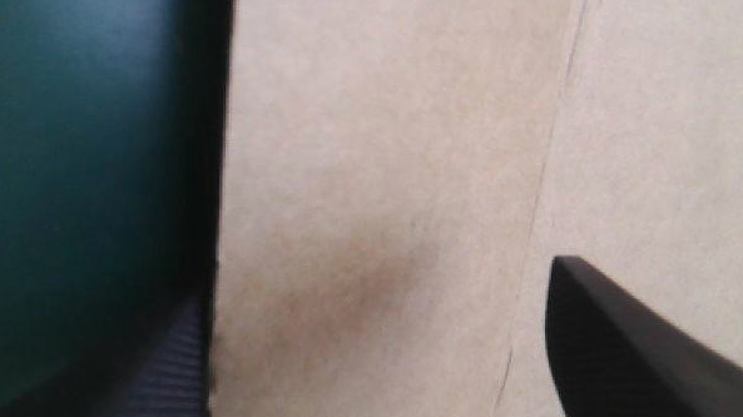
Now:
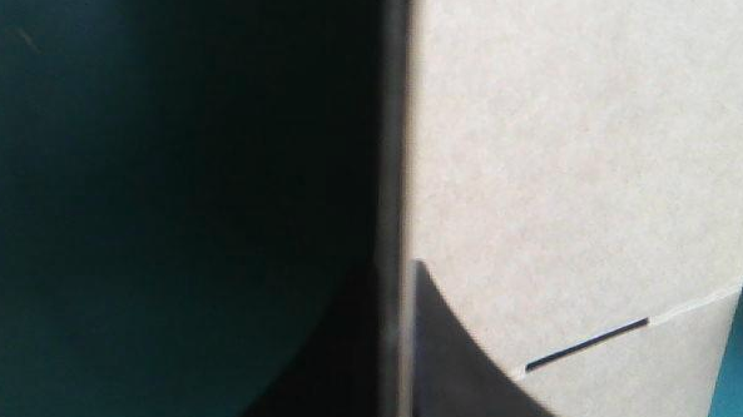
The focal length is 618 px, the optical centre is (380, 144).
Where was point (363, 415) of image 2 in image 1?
on the gripper
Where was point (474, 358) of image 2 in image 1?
on the gripper
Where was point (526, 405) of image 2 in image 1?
on the gripper
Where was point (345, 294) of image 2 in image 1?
on the gripper
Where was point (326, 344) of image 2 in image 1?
on the gripper
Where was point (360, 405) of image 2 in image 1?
on the gripper
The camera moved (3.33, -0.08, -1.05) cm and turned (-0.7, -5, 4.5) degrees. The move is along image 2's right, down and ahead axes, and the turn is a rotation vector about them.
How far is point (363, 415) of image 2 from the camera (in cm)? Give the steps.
In image 1: it moves with the camera, so can't triangulate
Depth by eye ≈ 7.1 cm
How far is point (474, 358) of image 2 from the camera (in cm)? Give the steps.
In image 1: it moves with the camera, so can't triangulate
Depth by eye ≈ 8.2 cm
